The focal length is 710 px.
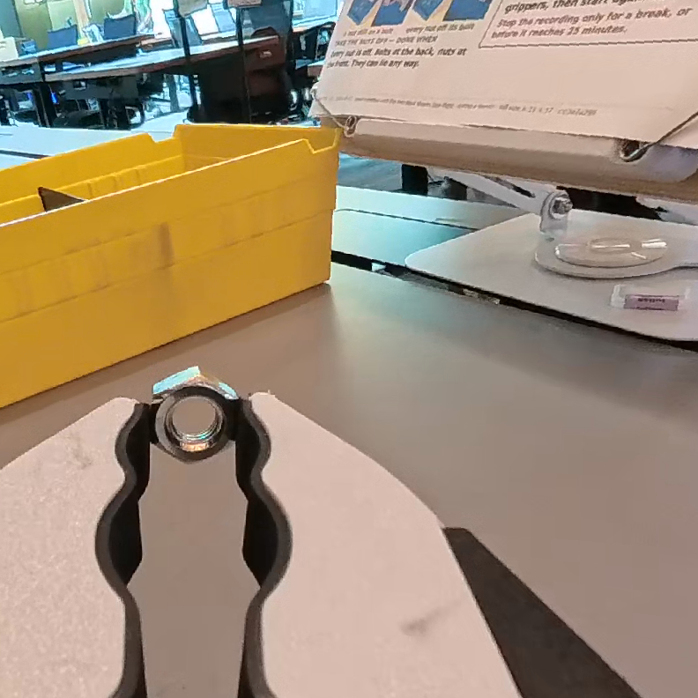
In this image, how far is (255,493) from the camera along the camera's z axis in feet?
0.33

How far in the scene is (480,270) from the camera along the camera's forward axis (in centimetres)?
52.4

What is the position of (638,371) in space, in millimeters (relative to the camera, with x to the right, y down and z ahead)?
(131, 15, 382)

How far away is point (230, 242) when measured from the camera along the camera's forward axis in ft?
1.51

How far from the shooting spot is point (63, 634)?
70 mm

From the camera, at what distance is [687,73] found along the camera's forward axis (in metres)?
0.33

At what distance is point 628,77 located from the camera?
35.0 cm

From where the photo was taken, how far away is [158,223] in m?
0.42

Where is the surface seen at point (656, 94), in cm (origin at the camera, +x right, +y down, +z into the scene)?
(11.6, -9.8, 33.9)

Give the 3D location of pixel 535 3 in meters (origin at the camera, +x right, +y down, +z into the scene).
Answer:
(0.081, -0.163, 0.401)

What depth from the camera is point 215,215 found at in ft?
1.46

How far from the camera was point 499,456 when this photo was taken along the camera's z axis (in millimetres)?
319
